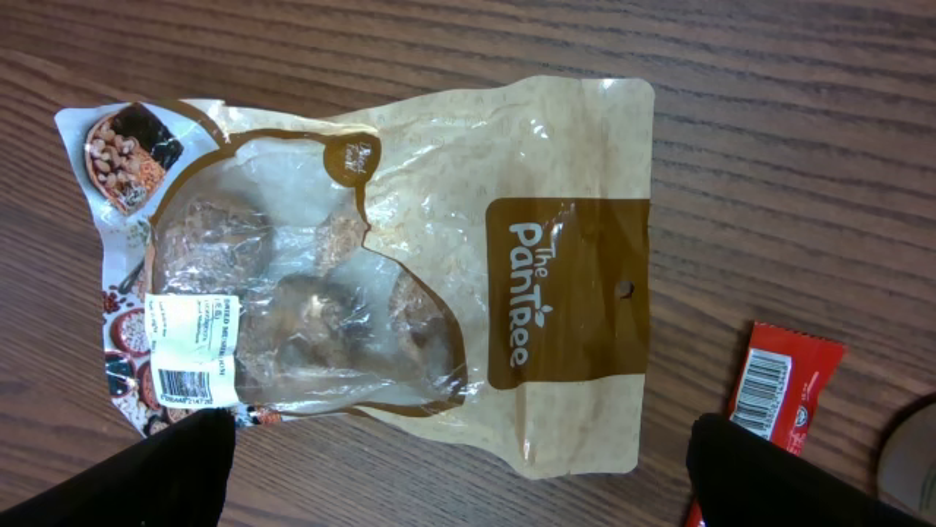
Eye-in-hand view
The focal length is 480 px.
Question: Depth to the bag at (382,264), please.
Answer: 17.9 cm

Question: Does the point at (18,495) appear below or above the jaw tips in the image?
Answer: Below

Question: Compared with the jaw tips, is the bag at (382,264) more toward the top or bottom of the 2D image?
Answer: Top

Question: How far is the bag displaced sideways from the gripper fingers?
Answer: Left 3.1 cm

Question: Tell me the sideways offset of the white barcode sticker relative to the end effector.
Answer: Left 11.2 cm

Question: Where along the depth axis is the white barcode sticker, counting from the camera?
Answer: 18.9 cm

